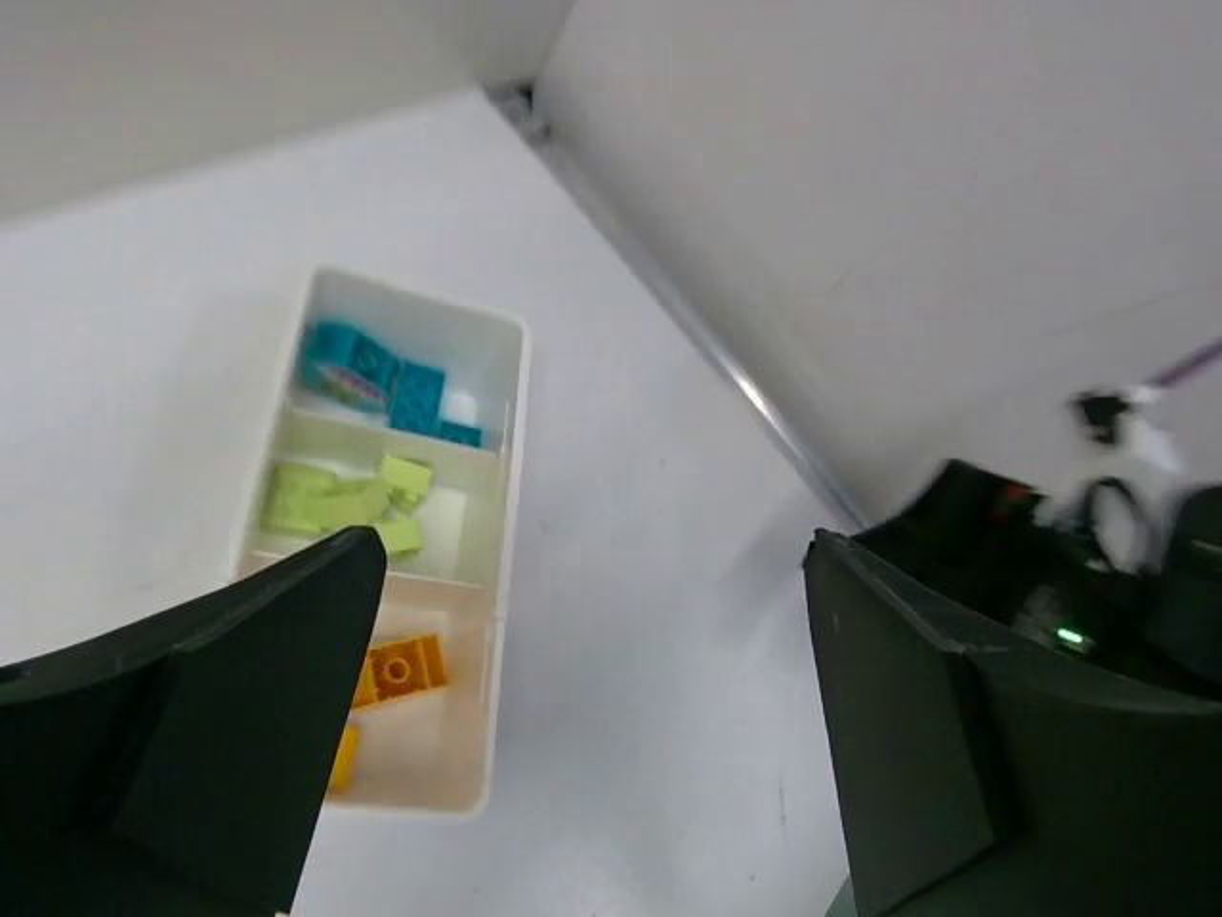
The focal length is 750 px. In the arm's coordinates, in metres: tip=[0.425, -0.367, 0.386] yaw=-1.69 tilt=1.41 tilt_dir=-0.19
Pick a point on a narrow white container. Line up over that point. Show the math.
Narrow white container: pixel (426, 746)
Going straight down, the gripper lands at: (344, 768)
Offset right in the picture ≈ 0.045 m
Offset up in the picture ≈ 0.017 m
Picture right, in the arm's axes = (cos(yaw), sin(yaw)) = (cos(-1.69), sin(-1.69)) = (-0.119, -0.993)
Picture up, in the arm's axes = (-sin(yaw), cos(yaw)) = (0.993, -0.119)
Move = offset right · picture right + offset up · picture up = 0.045 · (-0.119, -0.993) + 0.017 · (0.993, -0.119) = (0.012, -0.047) m
Goal = tip + move = (0.425, -0.367) + (0.012, -0.047) = (0.437, -0.414) m
Length of the move = √(0.012² + (-0.047)²) = 0.049 m
Already lined up (within 0.02 m)? 0.049 ≥ 0.02, so no
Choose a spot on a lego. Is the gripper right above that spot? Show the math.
Lego: pixel (350, 367)
Going straight down, the gripper lands at: (344, 768)
Offset right in the picture ≈ -0.046 m
Offset up in the picture ≈ 0.232 m
Picture right, in the arm's axes = (cos(yaw), sin(yaw)) = (cos(-1.69), sin(-1.69)) = (-0.119, -0.993)
Picture up, in the arm's axes = (-sin(yaw), cos(yaw)) = (0.993, -0.119)
Move = offset right · picture right + offset up · picture up = -0.046 · (-0.119, -0.993) + 0.232 · (0.993, -0.119) = (0.236, 0.018) m
Goal = tip + move = (0.425, -0.367) + (0.236, 0.018) = (0.661, -0.349) m
Length of the move = √(0.236² + 0.018²) = 0.237 m
Lined up (within 0.02 m)? 0.237 ≥ 0.02, so no
